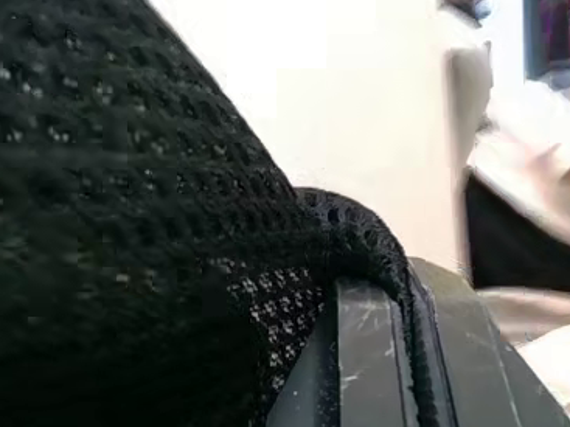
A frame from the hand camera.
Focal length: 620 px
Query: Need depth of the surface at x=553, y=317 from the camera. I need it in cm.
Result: Roughly 93.2 cm.
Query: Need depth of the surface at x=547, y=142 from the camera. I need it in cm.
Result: Roughly 101.9 cm.
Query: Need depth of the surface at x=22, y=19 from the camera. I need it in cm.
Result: Roughly 6.4 cm.
